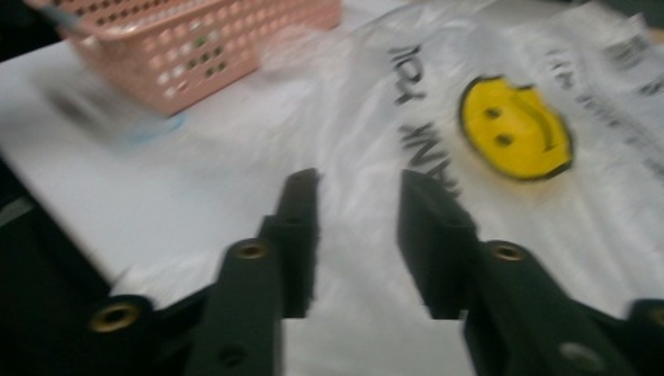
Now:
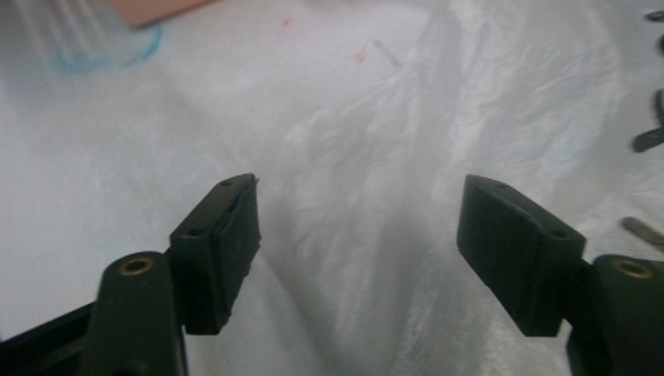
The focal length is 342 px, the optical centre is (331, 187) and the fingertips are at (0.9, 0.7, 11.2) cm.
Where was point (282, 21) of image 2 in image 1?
[242, 99]
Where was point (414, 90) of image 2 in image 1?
[311, 110]
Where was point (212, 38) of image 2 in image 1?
[209, 113]
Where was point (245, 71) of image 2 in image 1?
[230, 122]
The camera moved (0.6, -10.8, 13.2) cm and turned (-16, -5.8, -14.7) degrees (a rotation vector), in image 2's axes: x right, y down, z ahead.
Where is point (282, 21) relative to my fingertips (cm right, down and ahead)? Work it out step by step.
Same point in image 1: (242, 99)
Lens distortion: small
Corrected for the turn = (242, 99) rotated by (16, 5.8, 14.7) degrees = (310, -29)
Shift in y = -29 - 21 = -50 px
Pixels from centre = -29 - 187 = -216 px
Depth = (focal length * move down - pixels from centre * move ahead) / shift = (342 * (-10.8) - (-216) * 13.2) / (-50) = (-3693.6 - (-2851.2)) / (-50) = -842.4 / (-50) = 16.8 cm
Right of the camera = (x - centre x) * depth / focal length = (282 - 331) * 16.8 / 342 = -2.4 cm
Down from the camera = (y - centre y) * depth / focal length = (21 - 187) * 16.8 / 342 = -8.2 cm
From the fingertips = (right, down, depth) - fingertips = (-2.4, -8.2, 16.8) - (0.9, 0.7, 11.2) = (-3.3, -8.9, 5.6) cm
Would closing now pinch that exact spot? no
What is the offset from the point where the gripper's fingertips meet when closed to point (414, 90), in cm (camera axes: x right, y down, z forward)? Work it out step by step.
Same point in image 1: (311, 110)
Lens distortion: small
Corrected for the turn = (311, 110) rotated by (16, 5.8, 14.7) degrees = (381, 2)
Shift in y = 2 - 90 = -88 px
Pixels from centre = 2 - 187 = -185 px
Depth = (focal length * move down - pixels from centre * move ahead) / shift = (342 * (-10.8) - (-185) * 13.2) / (-88) = (-3693.6 - (-2442)) / (-88) = -1251.6 / (-88) = 14.2 cm
Right of the camera = (x - centre x) * depth / focal length = (414 - 331) * 14.2 / 342 = 3.4 cm
Down from the camera = (y - centre y) * depth / focal length = (90 - 187) * 14.2 / 342 = -4.0 cm
From the fingertips = (right, down, depth) - fingertips = (3.4, -4.0, 14.2) - (0.9, 0.7, 11.2) = (2.5, -4.7, 3.0) cm
Would closing now pinch that exact spot? no
